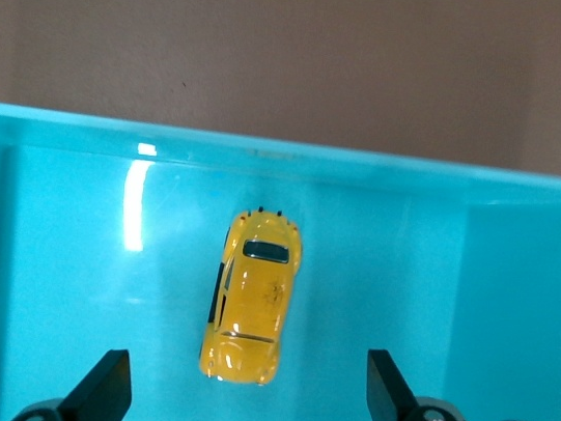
From this vantage point, how far off is the teal bin at (54,264)? Report lengths in inches.
Answer:
around 9.5 inches
camera to point (227,110) distance pls
Report lengths in inches.
Answer:
around 9.7 inches
Depth of the yellow beetle car at (251,298) from the viewer? Report lengths in inches.
Answer:
around 8.4 inches
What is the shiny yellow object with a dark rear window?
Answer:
A toy car
Guess how far point (30,342) is from the lens. Report lengths in inches.
Answer:
around 9.6 inches
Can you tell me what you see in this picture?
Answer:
A yellow toy car sits inside a bright blue bin, with my two dark gripper fingers showing at the bottom edge.
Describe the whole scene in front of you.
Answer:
I'm looking down into a bright blue bin that holds a single glossy yellow toy car. A plain brown surface lies beyond the bin's far edge, and light reflects off the bin's left side. My two black gripper fingers poke in from the bottom, one on each side of the car.
